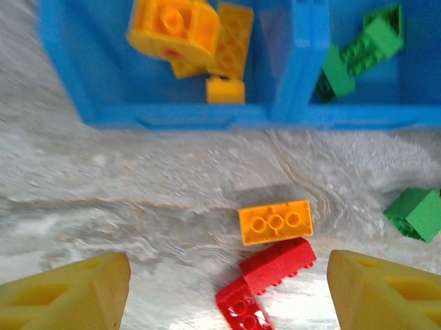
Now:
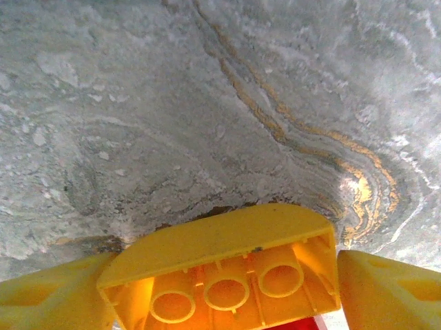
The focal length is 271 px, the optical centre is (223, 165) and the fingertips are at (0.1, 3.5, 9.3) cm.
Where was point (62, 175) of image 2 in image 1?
[223, 183]
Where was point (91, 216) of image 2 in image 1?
[227, 199]
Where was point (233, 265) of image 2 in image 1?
[278, 210]
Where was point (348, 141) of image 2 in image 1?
[313, 184]
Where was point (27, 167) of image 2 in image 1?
[213, 178]
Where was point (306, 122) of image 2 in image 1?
[300, 176]
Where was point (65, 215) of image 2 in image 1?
[219, 198]
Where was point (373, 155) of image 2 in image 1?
[322, 190]
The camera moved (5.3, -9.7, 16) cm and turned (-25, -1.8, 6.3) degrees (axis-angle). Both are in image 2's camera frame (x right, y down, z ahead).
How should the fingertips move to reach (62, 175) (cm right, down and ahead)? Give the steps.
Same point in image 1: (223, 183)
Lens distortion: small
Without the rotation = (223, 183) rotated by (25, 1.8, -6.3) degrees = (227, 59)
Disparity in x = 227 - 62 = 165 px
Pixels from centre = 227 - 223 = 4 px
Depth = (focal length · move right - pixels from centre · move ahead) / disparity = (271 · 5.3 - 4 · 16) / 165 = (1436.3 - 64) / 165 = 1372.3 / 165 = 8.3 cm
Right of the camera = (x - centre x) · depth / focal length = (62 - 223) · 8.3 / 271 = -4.9 cm
Down from the camera = (y - centre y) · depth / focal length = (175 - 165) · 8.3 / 271 = 0.3 cm
From the fingertips = (right, down, depth) - fingertips = (-4.9, 0.3, 8.3) - (0.1, 3.5, 9.3) = (-5.0, -3.2, -1.0) cm
If I closed now, would that point be between the fingertips? no
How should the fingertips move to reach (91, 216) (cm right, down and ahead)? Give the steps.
Same point in image 1: (227, 199)
Lens distortion: small
Without the rotation = (227, 199) rotated by (25, 1.8, -6.3) degrees = (233, 77)
Disparity in x = 233 - 91 = 142 px
Pixels from centre = 233 - 223 = 10 px
Depth = (focal length · move right - pixels from centre · move ahead) / disparity = (271 · 5.3 - 10 · 16) / 142 = (1436.3 - 160) / 142 = 1276.3 / 142 = 9.0 cm
Right of the camera = (x - centre x) · depth / focal length = (91 - 223) · 9.0 / 271 = -4.4 cm
Down from the camera = (y - centre y) · depth / focal length = (216 - 165) · 9.0 / 271 = 1.7 cm
From the fingertips = (right, down, depth) - fingertips = (-4.4, 1.7, 9.0) - (0.1, 3.5, 9.3) = (-4.5, -1.8, -0.3) cm
If I closed now, would that point be between the fingertips? maybe
